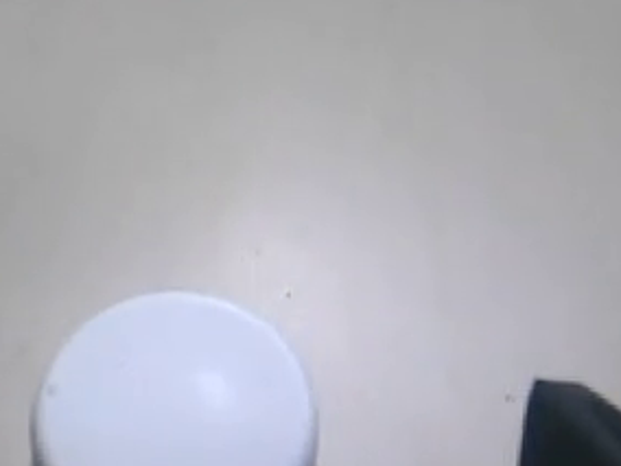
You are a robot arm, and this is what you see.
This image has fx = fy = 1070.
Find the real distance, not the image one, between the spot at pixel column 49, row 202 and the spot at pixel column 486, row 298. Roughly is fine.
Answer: Roughly 154 mm.
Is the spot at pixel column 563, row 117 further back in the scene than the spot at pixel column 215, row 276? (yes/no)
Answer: Yes.
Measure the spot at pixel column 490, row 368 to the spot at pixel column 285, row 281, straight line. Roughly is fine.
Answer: Roughly 71 mm.
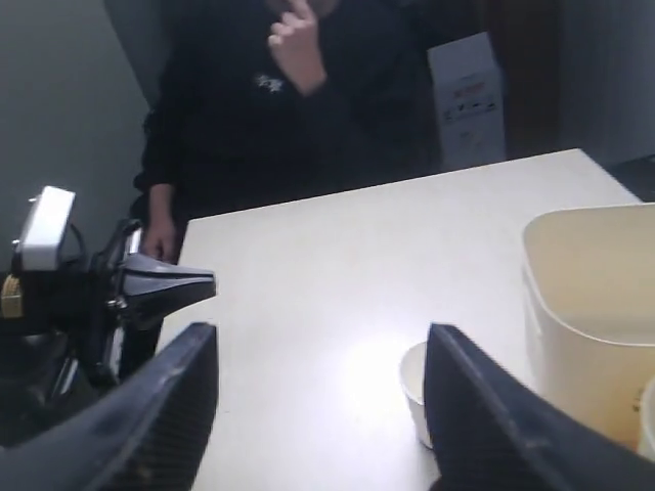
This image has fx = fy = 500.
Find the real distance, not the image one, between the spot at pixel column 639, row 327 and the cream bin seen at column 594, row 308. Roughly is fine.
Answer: Roughly 51 mm.
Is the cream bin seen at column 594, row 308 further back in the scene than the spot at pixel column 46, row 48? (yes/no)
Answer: No.
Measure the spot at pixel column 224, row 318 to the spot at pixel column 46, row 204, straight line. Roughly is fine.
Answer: Roughly 329 mm.
